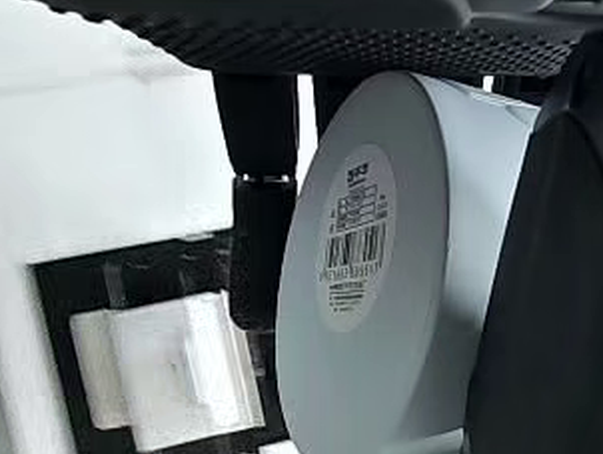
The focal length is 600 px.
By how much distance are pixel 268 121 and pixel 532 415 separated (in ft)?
0.318

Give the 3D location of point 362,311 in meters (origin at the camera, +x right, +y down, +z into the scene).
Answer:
(0.010, 0.013, 0.095)

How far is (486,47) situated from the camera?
92mm

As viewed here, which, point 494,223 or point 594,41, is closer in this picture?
point 594,41

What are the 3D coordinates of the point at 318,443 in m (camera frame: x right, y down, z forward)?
(0.003, 0.035, 0.101)

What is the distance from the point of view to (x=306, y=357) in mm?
110

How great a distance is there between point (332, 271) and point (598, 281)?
0.193 ft

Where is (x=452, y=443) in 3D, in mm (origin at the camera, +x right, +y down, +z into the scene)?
(21, 29, 82)

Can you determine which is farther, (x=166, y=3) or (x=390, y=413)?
(x=390, y=413)

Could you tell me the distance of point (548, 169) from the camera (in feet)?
0.198

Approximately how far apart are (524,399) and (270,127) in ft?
0.313

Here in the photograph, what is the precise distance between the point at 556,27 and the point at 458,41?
0.018 meters

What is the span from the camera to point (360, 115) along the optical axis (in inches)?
4.29

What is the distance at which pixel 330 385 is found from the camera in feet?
0.331

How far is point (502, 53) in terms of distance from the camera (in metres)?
0.094

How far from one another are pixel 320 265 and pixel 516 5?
6.5 cm

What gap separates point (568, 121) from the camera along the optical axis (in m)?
0.058

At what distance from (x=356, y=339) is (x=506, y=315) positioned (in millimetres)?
33

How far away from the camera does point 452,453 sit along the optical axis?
8.4cm

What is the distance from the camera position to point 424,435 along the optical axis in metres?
0.083
